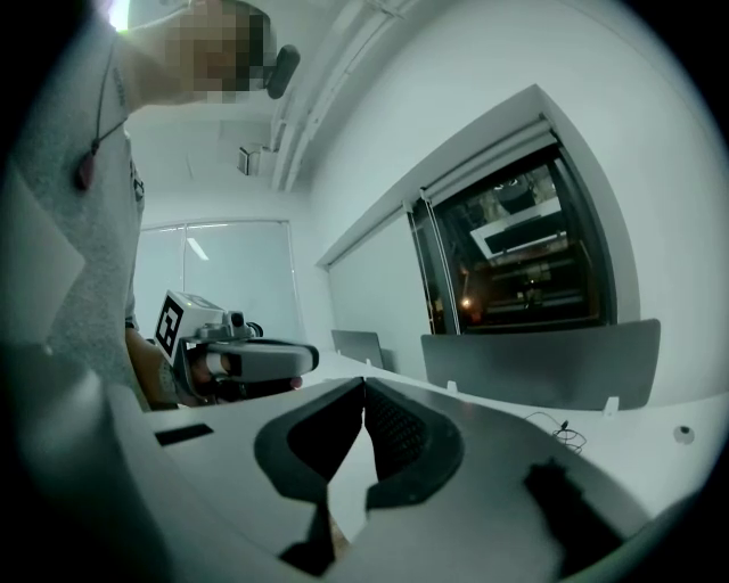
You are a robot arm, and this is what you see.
extra depth of the point at [238, 278] over the point at [441, 328]: 0.6 metres
measured depth of the point at [490, 339]: 0.5 metres
depth reading for the point at [508, 395]: 0.4 metres
